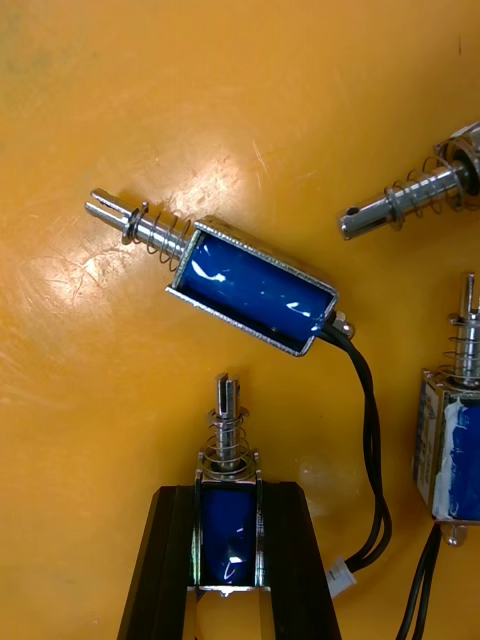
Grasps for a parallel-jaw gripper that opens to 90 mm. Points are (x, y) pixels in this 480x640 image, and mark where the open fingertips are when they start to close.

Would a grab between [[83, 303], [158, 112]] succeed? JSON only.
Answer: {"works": true}

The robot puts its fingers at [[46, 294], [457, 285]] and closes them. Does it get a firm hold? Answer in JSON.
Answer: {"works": true}

